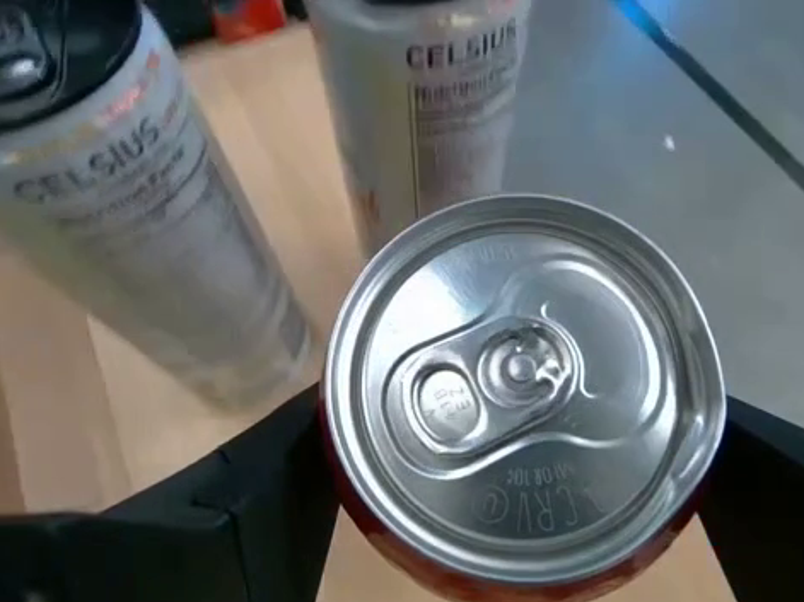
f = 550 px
Q1. Compared with the left side of the image, does the right side show less or more of the lid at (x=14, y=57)?
A1. Less.

Q2. Is the lid neither right of the centre nor in the exact middle of the photo?
A2. Yes.

